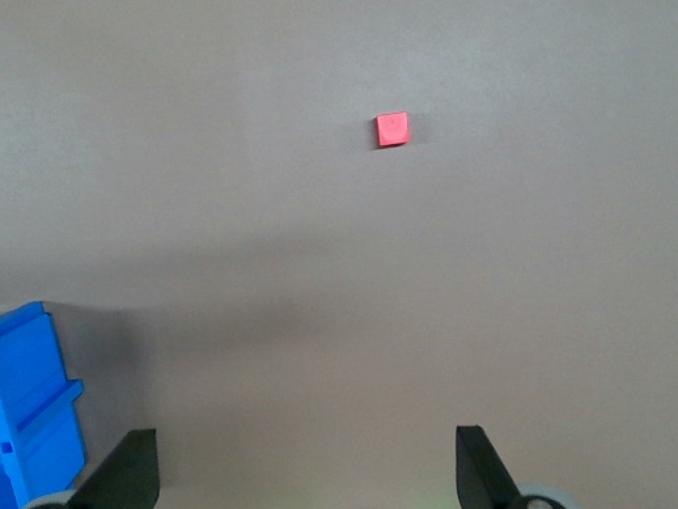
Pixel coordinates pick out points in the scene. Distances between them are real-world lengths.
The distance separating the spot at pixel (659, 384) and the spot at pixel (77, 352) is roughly 31.1 inches.
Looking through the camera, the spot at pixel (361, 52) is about 23.8 inches away.
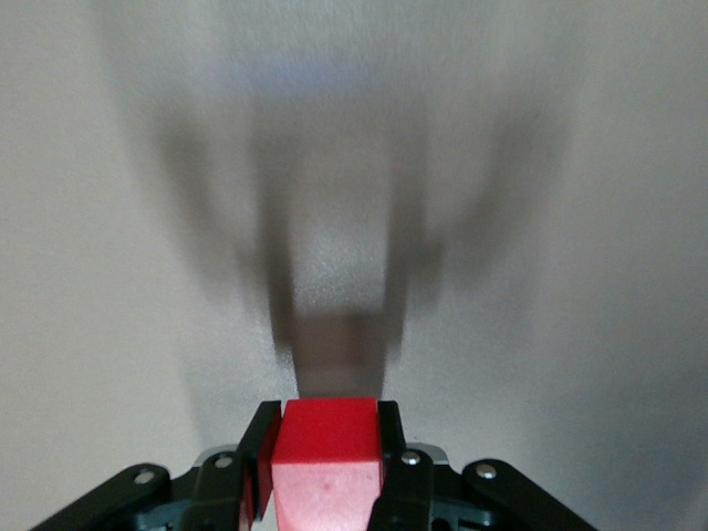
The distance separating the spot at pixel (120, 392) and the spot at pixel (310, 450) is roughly 3.9 inches.
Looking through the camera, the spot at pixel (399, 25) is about 5.0 inches away.
